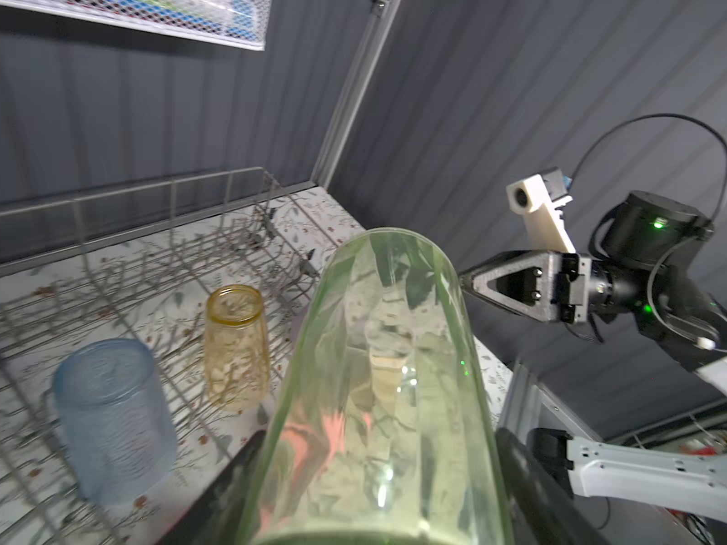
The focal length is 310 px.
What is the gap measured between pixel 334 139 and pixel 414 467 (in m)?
0.863

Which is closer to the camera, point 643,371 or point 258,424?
point 258,424

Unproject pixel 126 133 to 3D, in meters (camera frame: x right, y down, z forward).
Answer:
(-0.344, -0.190, 0.464)

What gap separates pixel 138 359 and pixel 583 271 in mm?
410

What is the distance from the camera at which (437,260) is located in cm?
12.9

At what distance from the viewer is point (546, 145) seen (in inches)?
22.84

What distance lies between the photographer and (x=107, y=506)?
1.115 ft

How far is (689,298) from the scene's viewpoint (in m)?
0.287

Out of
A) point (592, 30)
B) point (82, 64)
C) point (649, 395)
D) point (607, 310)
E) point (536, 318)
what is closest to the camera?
point (536, 318)

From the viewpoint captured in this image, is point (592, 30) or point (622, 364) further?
point (622, 364)

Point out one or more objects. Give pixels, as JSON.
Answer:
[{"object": "green cup", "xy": [381, 378]}]

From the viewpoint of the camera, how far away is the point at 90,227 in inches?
20.10

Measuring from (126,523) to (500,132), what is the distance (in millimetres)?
798

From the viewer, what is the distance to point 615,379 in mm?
665

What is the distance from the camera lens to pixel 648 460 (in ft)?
1.293

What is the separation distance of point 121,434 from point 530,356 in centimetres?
80.7

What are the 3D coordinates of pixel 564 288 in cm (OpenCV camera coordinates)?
(19.7, 1.4, 28.8)

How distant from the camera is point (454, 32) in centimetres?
60.2
